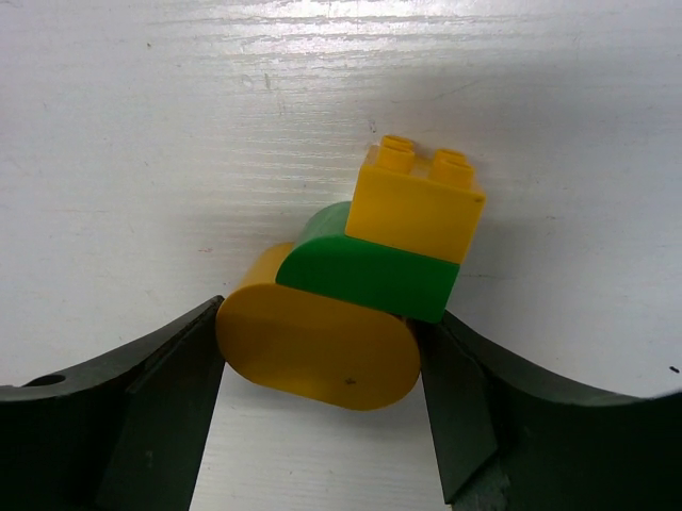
The yellow oval lego located at column 294, row 341 stays where it is. Does the yellow studded lego located at column 418, row 204 need to be moved left or right to reach it? -> Left.
Straight-line check: does the green lego located at column 333, row 265 lie more than 32 millimeters from the fingertips? Return a boolean. -> True
Is the yellow studded lego located at column 418, row 204 located up or down from the yellow oval lego located at column 294, row 341, as seen in the picture? -> Up.
